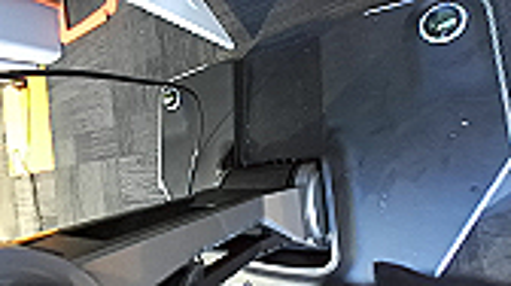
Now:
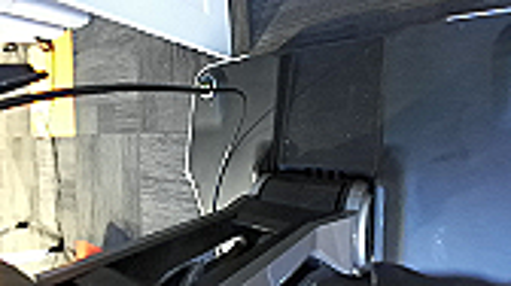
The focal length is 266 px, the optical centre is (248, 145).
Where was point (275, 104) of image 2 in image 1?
[233, 107]
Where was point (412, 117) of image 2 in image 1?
[347, 99]
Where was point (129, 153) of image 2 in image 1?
[109, 179]
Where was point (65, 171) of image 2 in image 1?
[46, 208]
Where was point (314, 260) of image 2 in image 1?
[266, 229]
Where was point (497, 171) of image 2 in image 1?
[420, 135]
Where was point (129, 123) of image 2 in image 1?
[107, 149]
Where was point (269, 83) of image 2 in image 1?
[226, 88]
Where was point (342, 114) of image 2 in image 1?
[292, 107]
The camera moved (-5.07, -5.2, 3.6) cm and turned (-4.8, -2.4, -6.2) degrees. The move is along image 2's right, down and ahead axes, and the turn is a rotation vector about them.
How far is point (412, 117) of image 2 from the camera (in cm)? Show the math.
Same point in image 1: (347, 99)
Lens distortion: small
With the camera's turn undone = (347, 99) rotated by (4.8, 2.4, 6.2) degrees = (367, 87)
Shift in x = 367 - 412 = -45 px
Pixels from centre = 367 - 248 = 119 px
Depth = (focal length * move right - pixels from centre * move ahead) / shift = (266 * (-5.07) - 119 * 3.6) / (-45) = (-1348.62 - 428.4) / (-45) = -1777.02 / (-45) = 39.5 cm
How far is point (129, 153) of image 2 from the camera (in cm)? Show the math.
Same point in image 1: (109, 179)
Lens distortion: small
With the camera's turn undone = (109, 179) rotated by (4.8, 2.4, 6.2) degrees = (122, 142)
Shift in y = 142 - 153 = -11 px
Pixels from centre = 142 - 145 = -3 px
Depth = (focal length * move down - pixels from centre * move ahead) / shift = (266 * (-5.2) - (-3) * 3.6) / (-11) = (-1383.2 - (-10.8)) / (-11) = -1372.4 / (-11) = 124.8 cm
